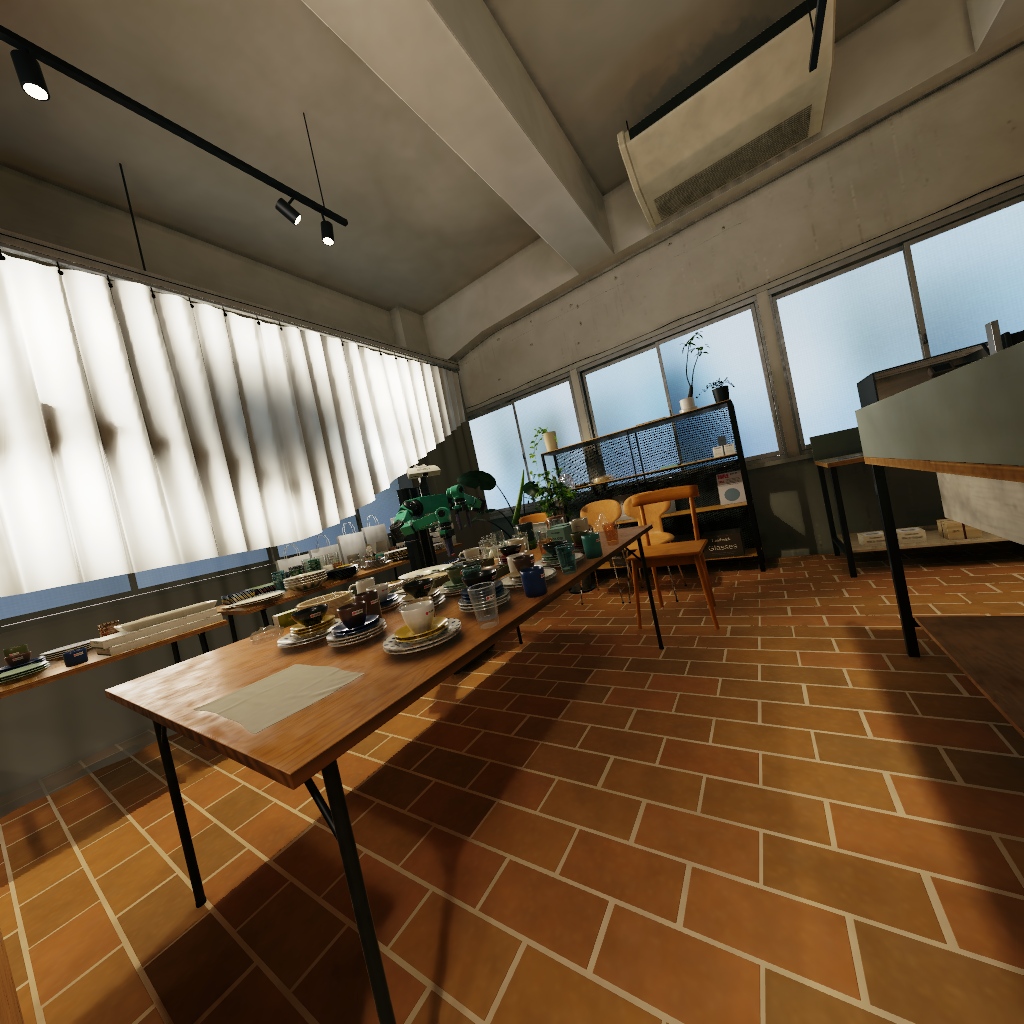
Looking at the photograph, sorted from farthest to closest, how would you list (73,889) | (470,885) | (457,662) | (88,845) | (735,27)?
(735,27) → (88,845) → (73,889) → (470,885) → (457,662)

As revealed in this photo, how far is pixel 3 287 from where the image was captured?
6.472 ft

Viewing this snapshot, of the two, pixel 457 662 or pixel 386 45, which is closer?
pixel 457 662

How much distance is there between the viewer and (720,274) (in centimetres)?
337.1

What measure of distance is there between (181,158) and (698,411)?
4.151m

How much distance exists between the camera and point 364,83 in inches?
91.90

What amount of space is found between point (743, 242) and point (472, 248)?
256.0 centimetres

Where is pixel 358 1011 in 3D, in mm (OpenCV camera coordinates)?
(-324, 1054, 799)

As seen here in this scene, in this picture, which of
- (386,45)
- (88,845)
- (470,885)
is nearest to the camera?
(470,885)

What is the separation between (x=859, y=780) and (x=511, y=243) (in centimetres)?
480.0

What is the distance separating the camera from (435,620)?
92.8cm

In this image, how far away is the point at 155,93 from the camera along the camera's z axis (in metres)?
2.167

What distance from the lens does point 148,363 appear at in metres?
2.343

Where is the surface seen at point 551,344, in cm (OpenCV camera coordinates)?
(45.0, -190.7, 431.6)

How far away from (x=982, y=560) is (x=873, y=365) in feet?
5.154

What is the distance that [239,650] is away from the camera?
122.8cm

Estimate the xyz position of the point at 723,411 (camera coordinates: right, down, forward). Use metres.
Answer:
(1.887, -0.897, 3.381)

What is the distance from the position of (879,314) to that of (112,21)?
498.2cm

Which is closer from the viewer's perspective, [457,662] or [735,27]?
[457,662]

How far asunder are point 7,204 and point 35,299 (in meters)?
1.000

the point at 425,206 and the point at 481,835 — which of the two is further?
the point at 425,206

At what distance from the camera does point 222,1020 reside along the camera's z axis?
0.835 metres

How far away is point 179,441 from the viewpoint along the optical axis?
94.52 inches
